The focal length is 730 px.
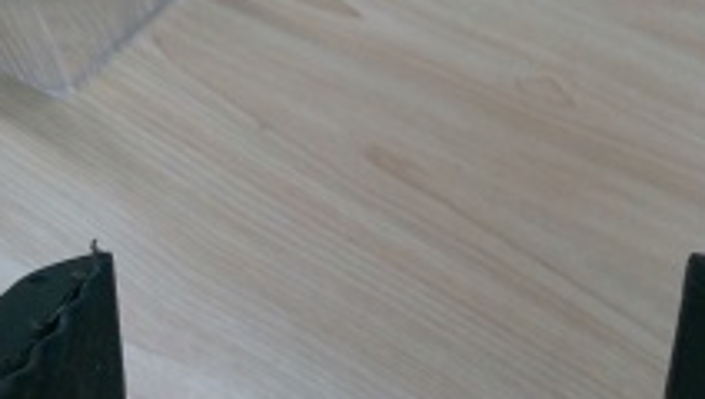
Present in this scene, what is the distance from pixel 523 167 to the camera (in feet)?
0.787

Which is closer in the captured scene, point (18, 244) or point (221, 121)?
point (18, 244)

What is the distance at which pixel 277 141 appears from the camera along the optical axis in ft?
0.790

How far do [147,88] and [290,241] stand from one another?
7.9 centimetres

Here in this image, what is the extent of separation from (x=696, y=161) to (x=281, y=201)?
0.140 m

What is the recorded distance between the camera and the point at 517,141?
9.70 inches

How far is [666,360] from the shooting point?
204 millimetres

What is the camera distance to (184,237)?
0.218m

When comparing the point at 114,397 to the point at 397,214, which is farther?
the point at 397,214

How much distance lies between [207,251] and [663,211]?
0.144 metres

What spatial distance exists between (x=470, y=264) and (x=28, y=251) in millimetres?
132

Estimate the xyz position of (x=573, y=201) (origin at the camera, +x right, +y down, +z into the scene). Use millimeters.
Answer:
(71, 1, 234)

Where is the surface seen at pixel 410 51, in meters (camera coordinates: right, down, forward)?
(0.021, -0.053, 0.267)

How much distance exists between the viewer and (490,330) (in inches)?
8.13

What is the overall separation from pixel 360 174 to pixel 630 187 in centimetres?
8.8

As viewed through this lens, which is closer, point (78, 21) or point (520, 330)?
point (520, 330)

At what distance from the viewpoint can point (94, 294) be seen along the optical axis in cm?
8.7

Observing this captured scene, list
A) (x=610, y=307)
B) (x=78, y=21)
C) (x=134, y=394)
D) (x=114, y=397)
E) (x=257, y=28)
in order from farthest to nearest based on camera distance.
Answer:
(x=257, y=28), (x=78, y=21), (x=610, y=307), (x=134, y=394), (x=114, y=397)

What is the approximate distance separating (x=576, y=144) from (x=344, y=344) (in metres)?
0.107

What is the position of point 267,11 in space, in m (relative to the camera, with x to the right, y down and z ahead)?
(-0.032, -0.070, 0.275)

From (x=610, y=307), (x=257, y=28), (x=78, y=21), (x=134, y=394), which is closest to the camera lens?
(x=134, y=394)

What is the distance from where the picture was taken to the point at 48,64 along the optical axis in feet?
0.768

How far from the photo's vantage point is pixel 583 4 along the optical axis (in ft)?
0.938
